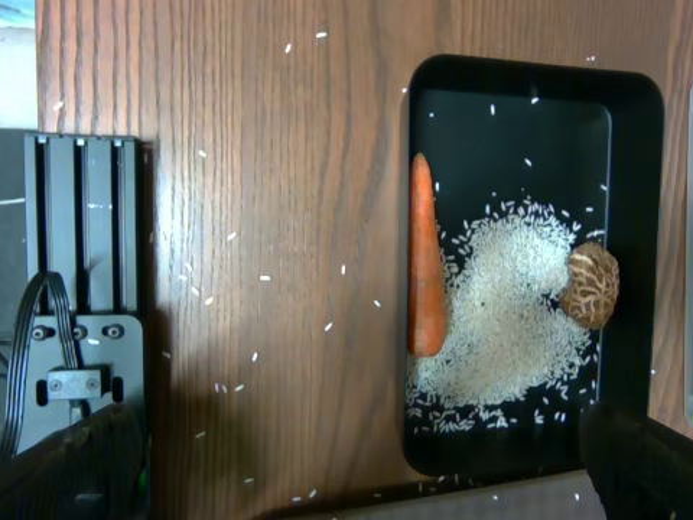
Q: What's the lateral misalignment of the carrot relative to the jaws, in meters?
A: right by 0.043
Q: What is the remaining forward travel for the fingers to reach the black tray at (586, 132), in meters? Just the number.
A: 0.287
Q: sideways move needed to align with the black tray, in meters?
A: right by 0.169
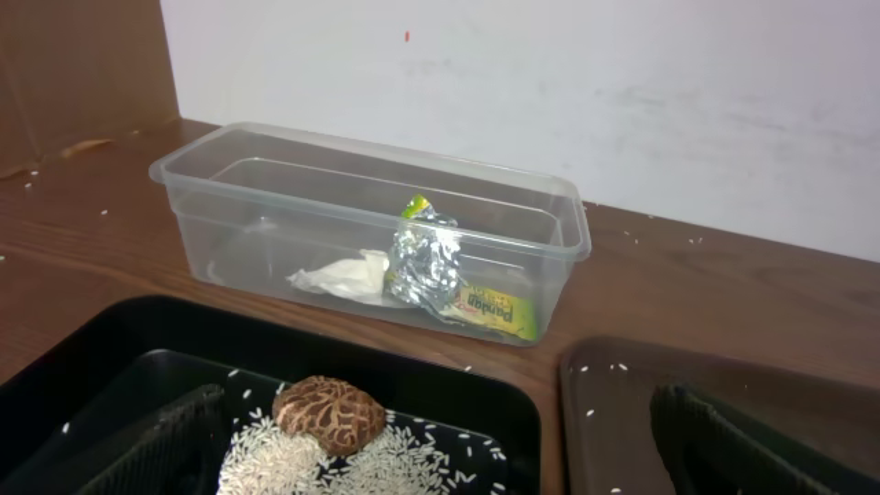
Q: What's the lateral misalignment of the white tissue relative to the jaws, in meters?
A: left by 0.071
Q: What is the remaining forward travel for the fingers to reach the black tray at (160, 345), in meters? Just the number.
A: 0.164
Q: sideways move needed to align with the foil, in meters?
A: left by 0.015
